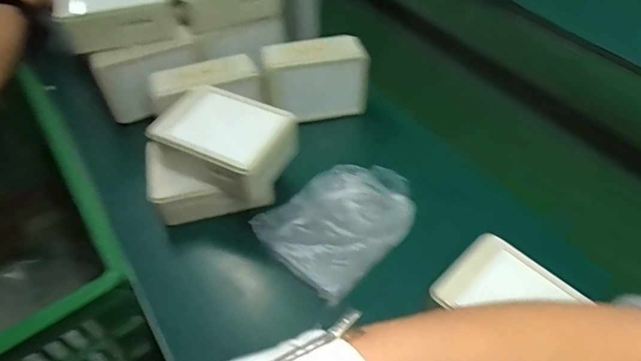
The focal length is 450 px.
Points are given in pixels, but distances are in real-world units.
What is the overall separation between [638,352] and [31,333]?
0.458m

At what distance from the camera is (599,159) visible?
0.778 meters

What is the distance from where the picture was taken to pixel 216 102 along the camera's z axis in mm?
510

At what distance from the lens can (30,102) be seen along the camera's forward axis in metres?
0.884

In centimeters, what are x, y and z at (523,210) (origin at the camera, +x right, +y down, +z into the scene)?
(36.8, 5.4, 80.7)

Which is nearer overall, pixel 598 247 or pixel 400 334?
pixel 400 334

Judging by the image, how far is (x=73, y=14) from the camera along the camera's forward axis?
0.594 m

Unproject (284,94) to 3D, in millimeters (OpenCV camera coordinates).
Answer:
(-49, -115, 599)

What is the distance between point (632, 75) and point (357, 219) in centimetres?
56.0

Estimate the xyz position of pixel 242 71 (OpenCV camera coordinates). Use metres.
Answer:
(-0.108, -0.151, 0.619)

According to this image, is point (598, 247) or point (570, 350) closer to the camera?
point (570, 350)

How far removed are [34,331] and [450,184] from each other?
2.046 ft

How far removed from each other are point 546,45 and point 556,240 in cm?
34.5

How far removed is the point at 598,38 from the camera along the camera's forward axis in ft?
2.516

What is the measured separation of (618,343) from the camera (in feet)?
0.810

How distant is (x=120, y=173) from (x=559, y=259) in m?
0.760

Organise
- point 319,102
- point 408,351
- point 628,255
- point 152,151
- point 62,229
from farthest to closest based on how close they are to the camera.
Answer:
point 62,229 > point 628,255 > point 319,102 > point 152,151 > point 408,351

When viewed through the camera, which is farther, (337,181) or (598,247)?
(598,247)

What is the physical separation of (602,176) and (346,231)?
532 millimetres

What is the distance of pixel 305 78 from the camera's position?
59.1cm

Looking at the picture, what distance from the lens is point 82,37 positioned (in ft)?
2.044

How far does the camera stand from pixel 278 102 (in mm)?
605

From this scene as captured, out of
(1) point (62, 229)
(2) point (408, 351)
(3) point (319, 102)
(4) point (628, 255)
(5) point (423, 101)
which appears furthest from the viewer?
(1) point (62, 229)
